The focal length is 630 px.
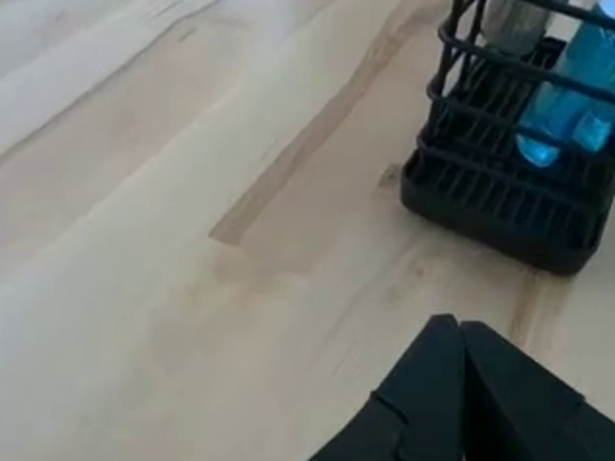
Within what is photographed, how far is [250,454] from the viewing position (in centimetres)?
17.4

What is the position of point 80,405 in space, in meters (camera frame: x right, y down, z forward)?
(-0.062, 0.048, 0.184)

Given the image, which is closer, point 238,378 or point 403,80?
point 238,378

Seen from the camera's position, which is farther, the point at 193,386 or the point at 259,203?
the point at 259,203

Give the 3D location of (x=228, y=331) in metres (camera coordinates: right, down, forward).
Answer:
(-0.024, 0.032, 0.203)

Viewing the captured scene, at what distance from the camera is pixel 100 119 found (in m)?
0.279

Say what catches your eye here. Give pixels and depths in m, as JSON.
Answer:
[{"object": "blue bottle", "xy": [590, 59], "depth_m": 0.221}]

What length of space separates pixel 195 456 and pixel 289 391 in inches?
1.21

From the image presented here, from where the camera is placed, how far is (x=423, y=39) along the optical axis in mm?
345

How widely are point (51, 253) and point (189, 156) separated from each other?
67mm

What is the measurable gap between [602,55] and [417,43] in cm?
13.7

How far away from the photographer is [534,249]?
22.3cm

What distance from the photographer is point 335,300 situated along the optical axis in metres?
0.212

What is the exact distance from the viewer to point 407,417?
69mm

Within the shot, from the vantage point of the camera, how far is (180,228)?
235 mm

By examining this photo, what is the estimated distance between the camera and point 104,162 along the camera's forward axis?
0.851 ft

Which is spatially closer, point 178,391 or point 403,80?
point 178,391

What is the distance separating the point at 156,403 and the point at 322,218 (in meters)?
0.091
